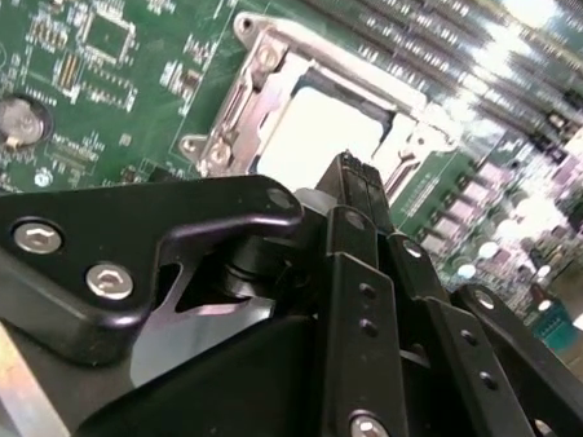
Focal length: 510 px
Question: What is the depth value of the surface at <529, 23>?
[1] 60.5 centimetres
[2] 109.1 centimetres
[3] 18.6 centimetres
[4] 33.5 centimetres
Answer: 3

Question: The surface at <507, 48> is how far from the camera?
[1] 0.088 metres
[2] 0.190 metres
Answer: 2

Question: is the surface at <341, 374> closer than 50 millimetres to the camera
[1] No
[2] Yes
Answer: 1

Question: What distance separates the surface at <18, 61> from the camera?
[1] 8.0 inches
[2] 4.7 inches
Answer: 1

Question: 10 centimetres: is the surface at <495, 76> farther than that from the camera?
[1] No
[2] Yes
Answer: 2

